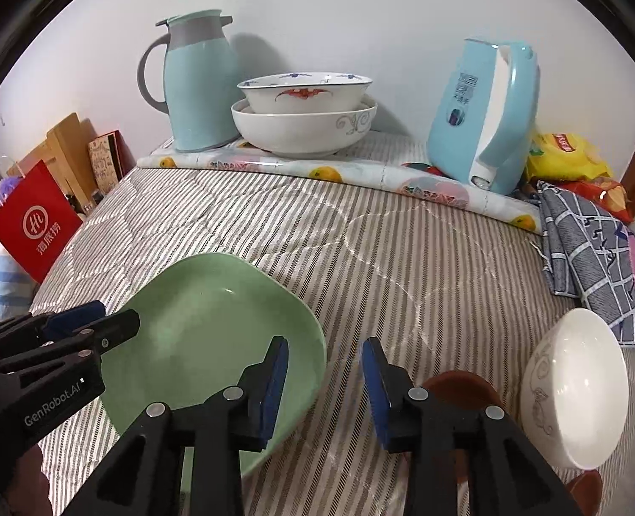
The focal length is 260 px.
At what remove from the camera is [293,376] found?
0.145 metres

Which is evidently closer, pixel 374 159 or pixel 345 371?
pixel 345 371

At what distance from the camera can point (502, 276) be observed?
8.23 inches

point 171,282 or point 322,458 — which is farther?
point 171,282

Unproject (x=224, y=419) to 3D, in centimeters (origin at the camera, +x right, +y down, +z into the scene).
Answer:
(-2.7, 4.6, 6.1)

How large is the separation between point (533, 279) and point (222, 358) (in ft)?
0.982

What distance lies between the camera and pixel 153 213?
0.917ft

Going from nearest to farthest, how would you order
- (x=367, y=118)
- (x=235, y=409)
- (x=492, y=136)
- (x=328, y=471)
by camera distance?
1. (x=235, y=409)
2. (x=328, y=471)
3. (x=492, y=136)
4. (x=367, y=118)

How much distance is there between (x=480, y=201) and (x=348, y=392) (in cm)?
24.2

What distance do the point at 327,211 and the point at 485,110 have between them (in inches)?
8.61

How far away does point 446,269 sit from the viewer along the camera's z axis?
0.216 metres

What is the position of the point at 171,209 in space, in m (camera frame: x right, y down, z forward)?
(-0.178, -0.063, 0.281)

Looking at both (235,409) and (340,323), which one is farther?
(340,323)

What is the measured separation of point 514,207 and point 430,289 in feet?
0.537

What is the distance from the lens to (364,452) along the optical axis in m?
0.126

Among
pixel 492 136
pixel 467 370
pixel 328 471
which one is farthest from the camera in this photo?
pixel 492 136

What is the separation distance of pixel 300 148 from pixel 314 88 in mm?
74

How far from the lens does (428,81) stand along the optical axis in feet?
1.055

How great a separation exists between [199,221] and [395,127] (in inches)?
13.84

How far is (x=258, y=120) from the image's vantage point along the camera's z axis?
0.255m

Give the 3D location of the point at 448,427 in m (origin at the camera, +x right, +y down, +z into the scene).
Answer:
(0.037, 0.047, 0.056)

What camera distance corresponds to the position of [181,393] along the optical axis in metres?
0.141

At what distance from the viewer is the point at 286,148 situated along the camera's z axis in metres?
0.285
